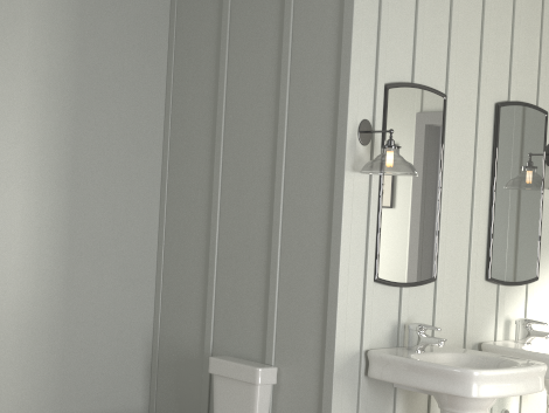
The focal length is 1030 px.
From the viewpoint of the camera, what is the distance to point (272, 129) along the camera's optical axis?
15.3ft

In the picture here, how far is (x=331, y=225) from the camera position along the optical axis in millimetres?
4411

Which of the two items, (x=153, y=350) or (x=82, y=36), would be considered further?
(x=153, y=350)

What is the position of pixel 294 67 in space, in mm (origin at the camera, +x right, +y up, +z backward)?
(84, 605, -4584)

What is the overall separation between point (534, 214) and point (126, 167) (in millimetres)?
2001

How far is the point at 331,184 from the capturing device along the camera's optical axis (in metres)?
4.42

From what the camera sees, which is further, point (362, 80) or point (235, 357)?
point (235, 357)

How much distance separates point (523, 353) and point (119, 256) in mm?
1891

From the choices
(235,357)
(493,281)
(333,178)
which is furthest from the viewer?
(493,281)

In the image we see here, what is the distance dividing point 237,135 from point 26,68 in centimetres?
102

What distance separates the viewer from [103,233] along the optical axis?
4935 millimetres

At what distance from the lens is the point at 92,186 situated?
16.0ft

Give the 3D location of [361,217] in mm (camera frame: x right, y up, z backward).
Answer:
(355, -44, -4455)

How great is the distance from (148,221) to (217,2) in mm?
1117

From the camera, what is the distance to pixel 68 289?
15.7 ft

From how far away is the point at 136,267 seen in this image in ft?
16.7

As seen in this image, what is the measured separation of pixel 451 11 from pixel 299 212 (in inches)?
45.6

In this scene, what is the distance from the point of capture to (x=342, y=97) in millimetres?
4379

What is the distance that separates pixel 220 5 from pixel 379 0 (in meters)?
0.83

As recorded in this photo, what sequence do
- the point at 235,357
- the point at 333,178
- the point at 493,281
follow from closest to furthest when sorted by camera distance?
the point at 333,178
the point at 235,357
the point at 493,281

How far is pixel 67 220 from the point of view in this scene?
478cm

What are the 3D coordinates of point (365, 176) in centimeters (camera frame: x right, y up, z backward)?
(37, 13, -446)

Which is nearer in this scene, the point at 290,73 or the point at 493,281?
the point at 290,73
